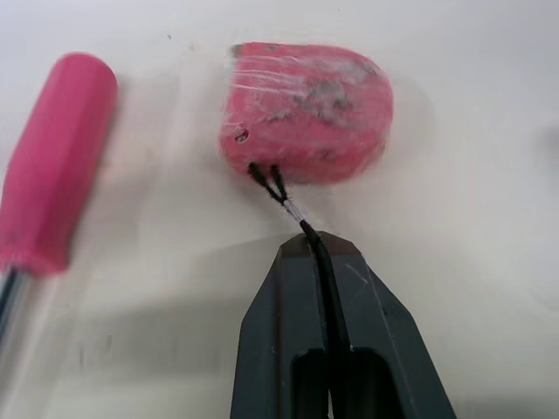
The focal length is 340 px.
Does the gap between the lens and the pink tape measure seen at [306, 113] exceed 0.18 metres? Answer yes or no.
no
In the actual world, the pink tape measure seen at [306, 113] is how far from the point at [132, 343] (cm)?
approx. 8.0 centimetres
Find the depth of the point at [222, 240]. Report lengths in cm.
approx. 10.5 centimetres
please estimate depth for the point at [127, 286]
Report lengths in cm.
approx. 10.0 centimetres
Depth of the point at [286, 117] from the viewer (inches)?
approx. 3.9 inches
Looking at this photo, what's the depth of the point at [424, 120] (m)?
approx. 0.128 metres
